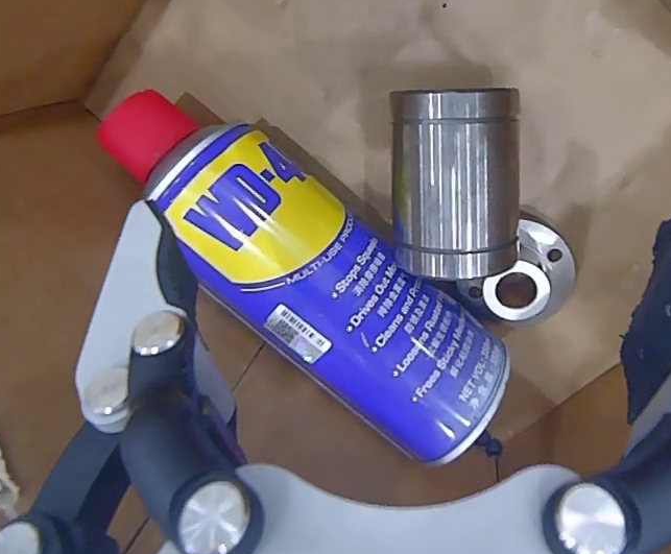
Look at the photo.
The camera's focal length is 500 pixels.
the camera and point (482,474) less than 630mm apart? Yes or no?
Yes.
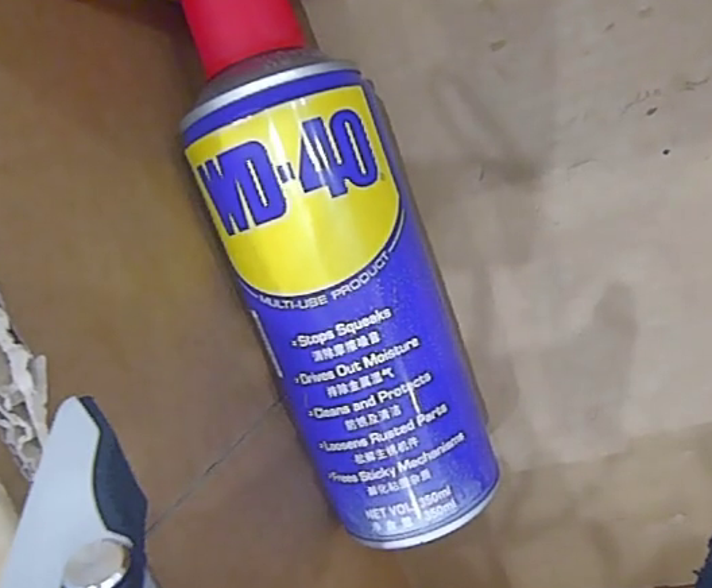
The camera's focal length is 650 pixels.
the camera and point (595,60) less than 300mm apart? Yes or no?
Yes.
